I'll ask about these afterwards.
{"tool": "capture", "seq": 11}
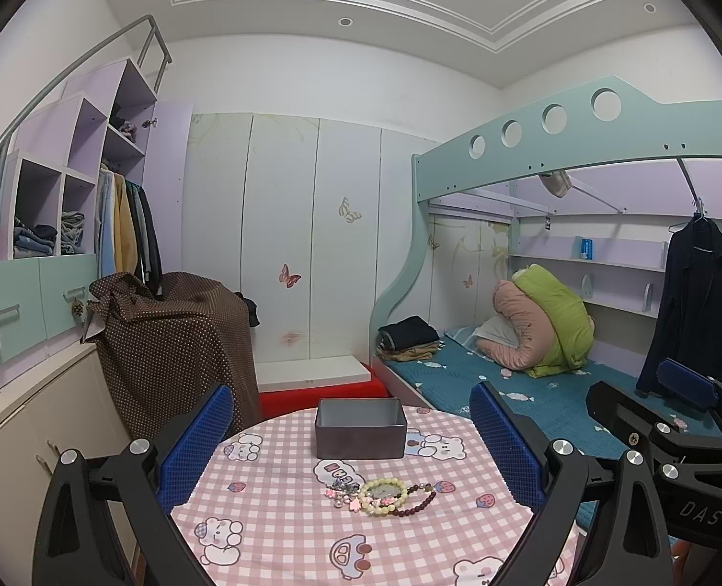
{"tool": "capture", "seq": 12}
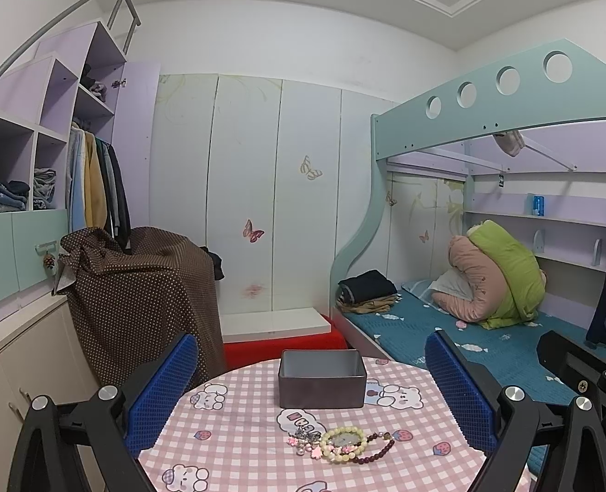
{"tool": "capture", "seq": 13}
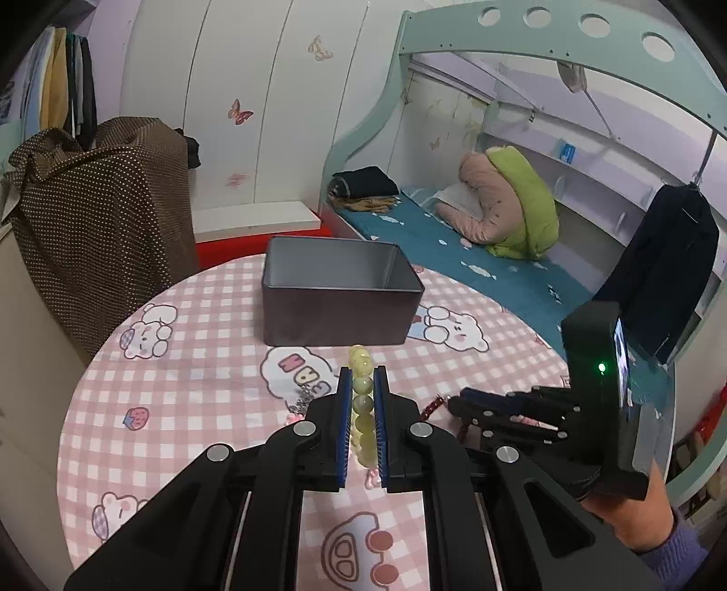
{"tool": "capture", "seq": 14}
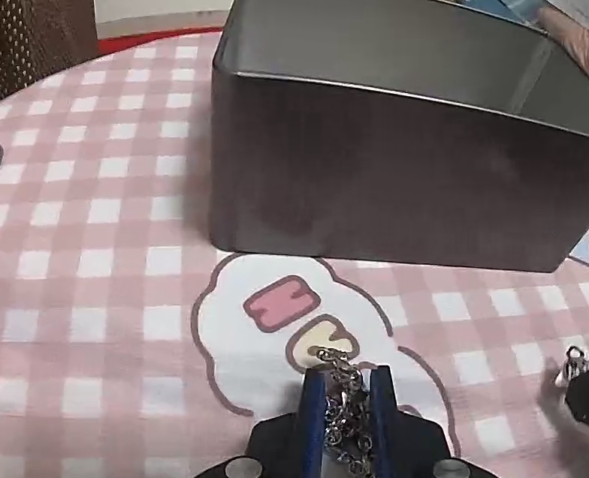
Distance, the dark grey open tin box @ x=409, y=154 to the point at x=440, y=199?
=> 2cm
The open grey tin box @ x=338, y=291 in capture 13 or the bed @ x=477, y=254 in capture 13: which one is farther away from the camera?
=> the bed
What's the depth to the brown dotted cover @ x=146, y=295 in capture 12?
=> 82cm
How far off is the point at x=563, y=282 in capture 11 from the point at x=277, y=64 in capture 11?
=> 238cm
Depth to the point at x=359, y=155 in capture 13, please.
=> 148cm
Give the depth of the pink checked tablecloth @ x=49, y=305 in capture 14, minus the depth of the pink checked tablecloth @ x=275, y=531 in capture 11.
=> -13cm
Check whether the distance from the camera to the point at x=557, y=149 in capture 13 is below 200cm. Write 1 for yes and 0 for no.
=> 1
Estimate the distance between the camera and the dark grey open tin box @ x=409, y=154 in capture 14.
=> 13cm
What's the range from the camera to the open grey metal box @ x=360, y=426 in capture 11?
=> 42cm
